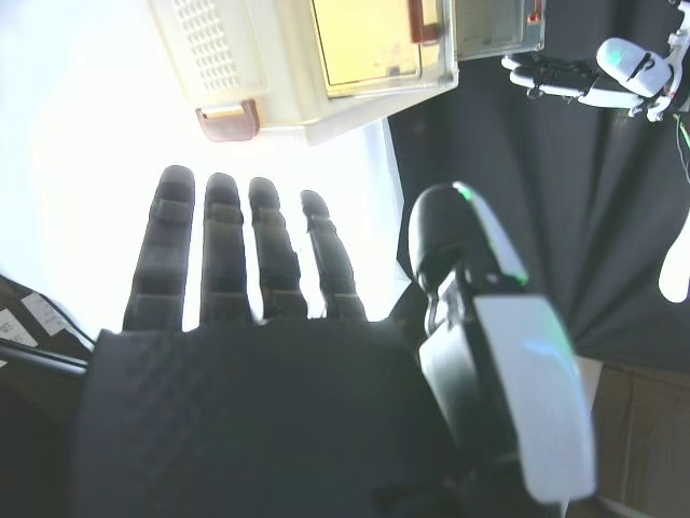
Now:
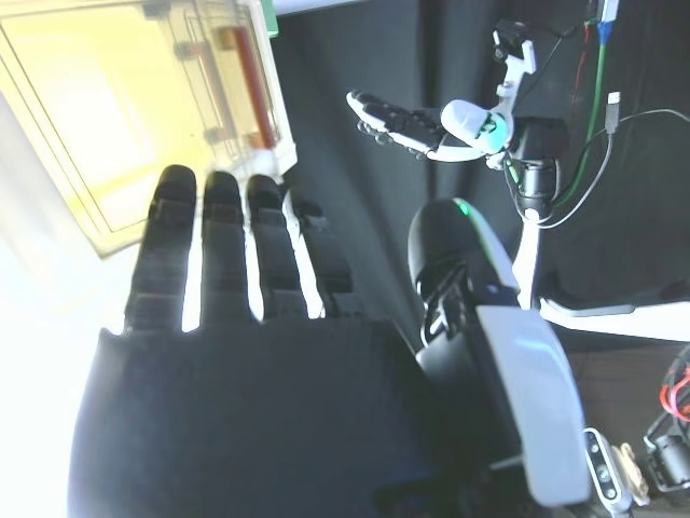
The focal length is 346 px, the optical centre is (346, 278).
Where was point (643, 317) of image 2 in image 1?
out of view
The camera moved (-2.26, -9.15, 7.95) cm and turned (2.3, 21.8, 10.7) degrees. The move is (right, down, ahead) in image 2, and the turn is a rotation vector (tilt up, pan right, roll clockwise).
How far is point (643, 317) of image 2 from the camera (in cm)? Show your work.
In image 1: out of view, so can't triangulate
Depth by eye ~ 43.2 cm
